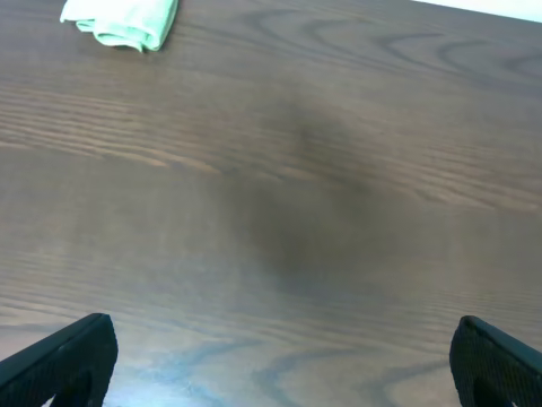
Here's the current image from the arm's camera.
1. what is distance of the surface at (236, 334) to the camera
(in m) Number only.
0.372
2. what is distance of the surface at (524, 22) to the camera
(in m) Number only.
0.583
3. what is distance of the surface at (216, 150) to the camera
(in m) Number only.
0.446
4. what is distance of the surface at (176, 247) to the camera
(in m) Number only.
0.399
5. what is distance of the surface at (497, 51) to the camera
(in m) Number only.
0.553
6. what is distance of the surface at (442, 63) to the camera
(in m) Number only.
0.532
